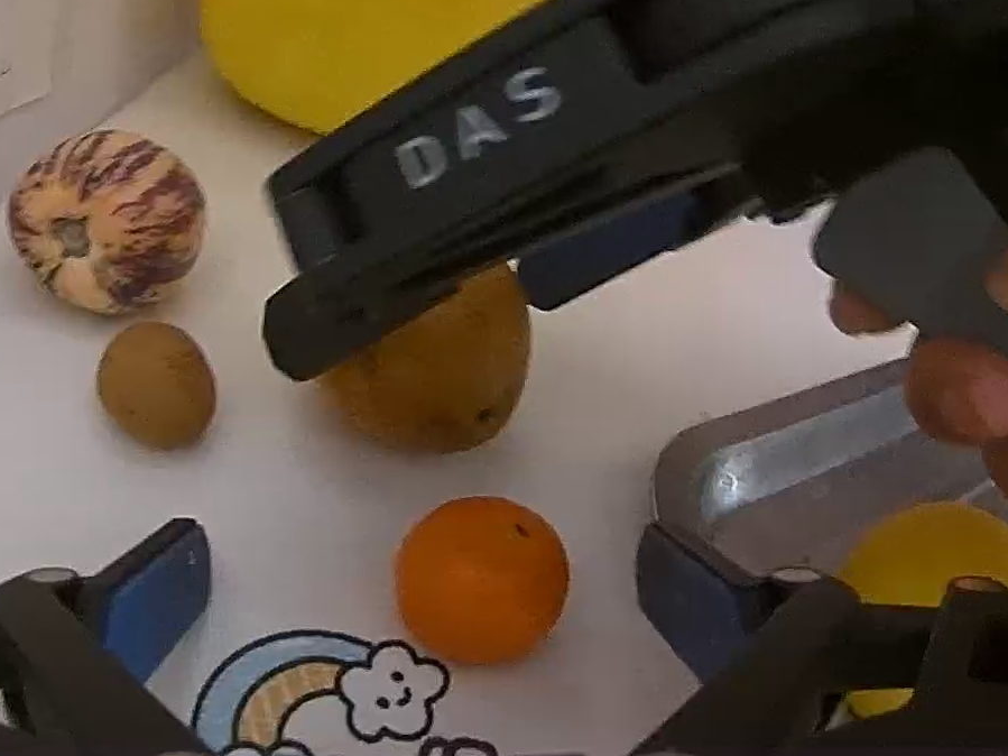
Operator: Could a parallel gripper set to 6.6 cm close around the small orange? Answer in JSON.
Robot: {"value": true}
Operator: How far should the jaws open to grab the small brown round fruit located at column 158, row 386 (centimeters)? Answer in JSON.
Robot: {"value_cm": 2.9}
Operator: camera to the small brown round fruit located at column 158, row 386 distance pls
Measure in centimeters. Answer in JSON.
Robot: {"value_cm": 17.7}
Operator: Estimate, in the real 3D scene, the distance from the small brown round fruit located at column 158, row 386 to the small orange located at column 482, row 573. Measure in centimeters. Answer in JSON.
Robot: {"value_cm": 8.2}
